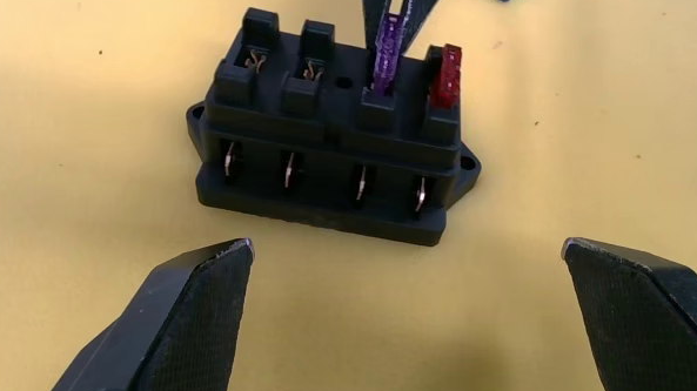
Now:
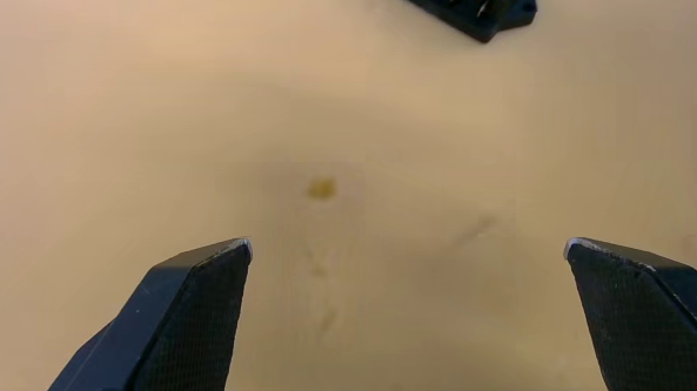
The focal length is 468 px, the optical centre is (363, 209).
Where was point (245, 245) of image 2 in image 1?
on the gripper
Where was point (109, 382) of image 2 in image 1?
on the gripper
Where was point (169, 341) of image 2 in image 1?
on the gripper
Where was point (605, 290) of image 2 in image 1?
on the gripper
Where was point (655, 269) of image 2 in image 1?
on the gripper
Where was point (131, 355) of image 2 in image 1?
on the gripper
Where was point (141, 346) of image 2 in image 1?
on the gripper
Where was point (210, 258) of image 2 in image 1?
on the gripper
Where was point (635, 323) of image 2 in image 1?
on the gripper
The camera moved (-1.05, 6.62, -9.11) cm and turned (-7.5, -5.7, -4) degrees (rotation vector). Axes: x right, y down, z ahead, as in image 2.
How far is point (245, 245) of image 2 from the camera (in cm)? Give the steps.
Match in image 1: it moves with the camera, so can't triangulate
Depth ≈ 10.0 cm
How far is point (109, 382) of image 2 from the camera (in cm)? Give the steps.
Match in image 1: it moves with the camera, so can't triangulate
Depth ≈ 5.6 cm
